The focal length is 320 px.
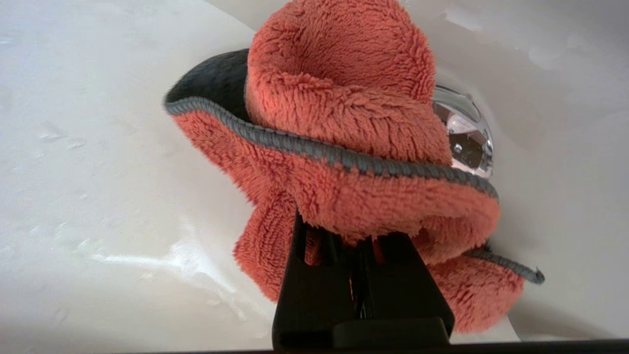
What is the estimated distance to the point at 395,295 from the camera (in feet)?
0.24

